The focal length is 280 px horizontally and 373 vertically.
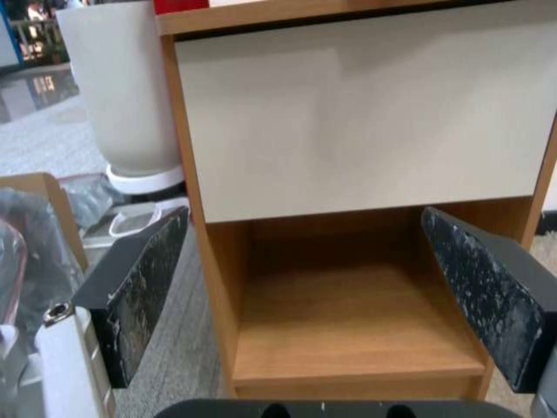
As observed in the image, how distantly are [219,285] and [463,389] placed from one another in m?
0.382

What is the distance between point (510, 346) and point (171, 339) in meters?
0.599

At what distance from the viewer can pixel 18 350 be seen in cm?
51.7

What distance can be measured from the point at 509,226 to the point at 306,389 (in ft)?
1.038

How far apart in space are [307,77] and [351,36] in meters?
0.046

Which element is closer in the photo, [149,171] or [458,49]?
[458,49]

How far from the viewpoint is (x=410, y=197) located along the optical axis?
11.92 inches

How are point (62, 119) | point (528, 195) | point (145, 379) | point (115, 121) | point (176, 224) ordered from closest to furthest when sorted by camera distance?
point (176, 224) → point (528, 195) → point (145, 379) → point (115, 121) → point (62, 119)

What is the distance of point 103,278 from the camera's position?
82 millimetres

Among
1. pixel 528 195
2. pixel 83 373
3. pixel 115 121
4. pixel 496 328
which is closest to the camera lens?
pixel 83 373

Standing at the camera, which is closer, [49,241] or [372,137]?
[372,137]

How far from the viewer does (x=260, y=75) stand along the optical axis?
0.260m

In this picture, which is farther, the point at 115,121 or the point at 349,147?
the point at 115,121

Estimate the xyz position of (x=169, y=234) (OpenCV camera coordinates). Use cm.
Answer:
(-4.3, 0.7, 11.1)

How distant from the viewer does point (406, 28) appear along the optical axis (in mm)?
242

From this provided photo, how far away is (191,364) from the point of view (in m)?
0.530

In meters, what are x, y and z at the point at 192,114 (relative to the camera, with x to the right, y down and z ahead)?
(-0.083, -0.069, 0.274)

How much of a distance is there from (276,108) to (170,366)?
17.43 inches

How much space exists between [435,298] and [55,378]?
555 mm

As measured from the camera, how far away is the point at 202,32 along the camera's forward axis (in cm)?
25.0

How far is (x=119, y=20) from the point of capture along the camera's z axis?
0.758 meters

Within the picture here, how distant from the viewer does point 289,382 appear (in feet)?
1.376

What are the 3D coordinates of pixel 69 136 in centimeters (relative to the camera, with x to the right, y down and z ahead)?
(-135.2, -35.7, 181.3)
